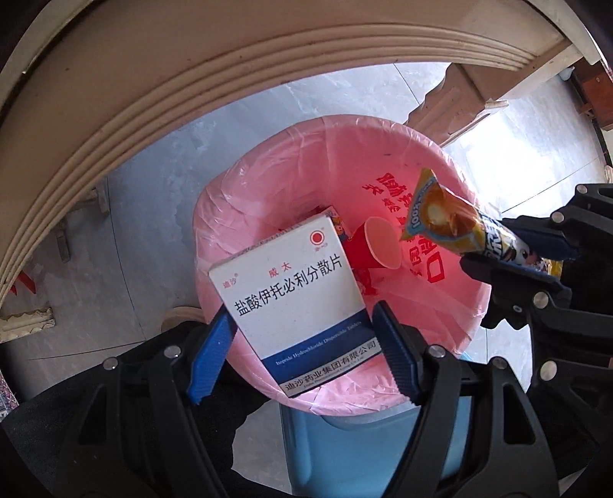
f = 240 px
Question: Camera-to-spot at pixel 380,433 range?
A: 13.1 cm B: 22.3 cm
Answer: B

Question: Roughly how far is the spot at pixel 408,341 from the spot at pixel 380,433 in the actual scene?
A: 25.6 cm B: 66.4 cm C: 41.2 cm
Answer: A

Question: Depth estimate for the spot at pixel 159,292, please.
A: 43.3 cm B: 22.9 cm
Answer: A

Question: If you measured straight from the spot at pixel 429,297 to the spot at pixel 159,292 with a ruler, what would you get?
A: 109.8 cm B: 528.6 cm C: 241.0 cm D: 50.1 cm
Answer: D

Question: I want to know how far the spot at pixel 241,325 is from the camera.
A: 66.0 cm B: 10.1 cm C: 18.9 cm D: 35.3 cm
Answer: B

